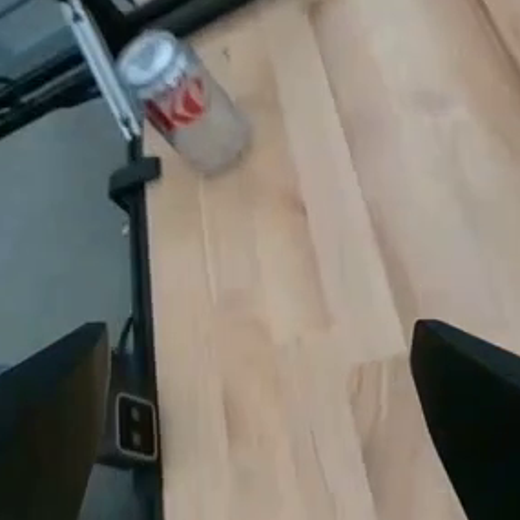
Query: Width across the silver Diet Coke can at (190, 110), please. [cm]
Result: 6.0 centimeters.
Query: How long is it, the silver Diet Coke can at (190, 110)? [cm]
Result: 13.2 centimeters.
